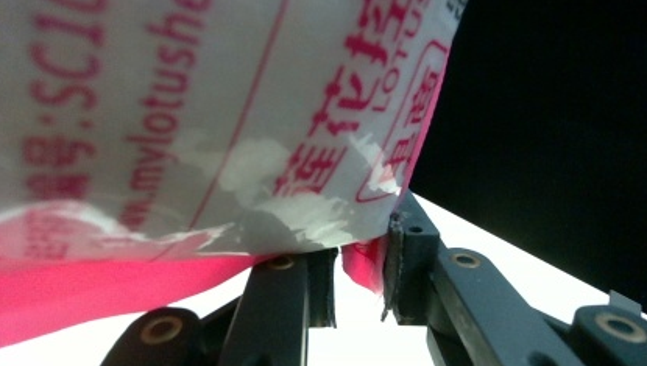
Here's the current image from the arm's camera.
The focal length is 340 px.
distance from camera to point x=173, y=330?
56 millimeters
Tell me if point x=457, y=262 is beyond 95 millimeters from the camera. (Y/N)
N
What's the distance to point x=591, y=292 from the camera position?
272 millimeters
